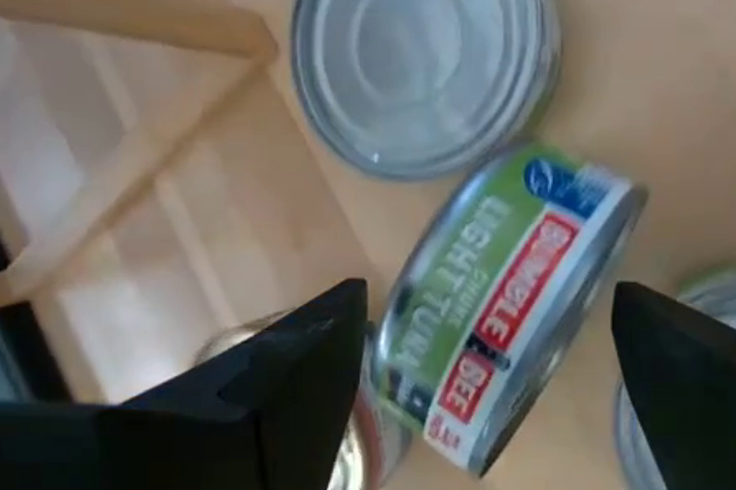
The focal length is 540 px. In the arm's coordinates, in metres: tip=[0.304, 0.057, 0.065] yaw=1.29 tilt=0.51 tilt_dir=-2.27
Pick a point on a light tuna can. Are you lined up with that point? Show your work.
Light tuna can: pixel (497, 312)
Where the gripper would land: (493, 303)
Gap right in the picture ~ 0.002 m
Gap up in the picture ~ -0.001 m
Picture right, in the arm's axes = (cos(yaw), sin(yaw)) = (cos(1.29), sin(1.29)) = (0.277, 0.961)
Picture up, in the arm's axes = (-sin(yaw), cos(yaw)) = (-0.961, 0.277)
Move = gap right * picture right + gap up * picture up = 0.002 * (0.277, 0.961) + (-0.001) * (-0.961, 0.277) = (0.002, 0.002) m
New position = tip + move = (0.304, 0.057) + (0.002, 0.002) = (0.306, 0.059) m
Distance to move = sqrt(0.002**2 + 0.002**2) = 0.003 m
Lined up (within 0.02 m)? 0.003 < 0.02, so yes
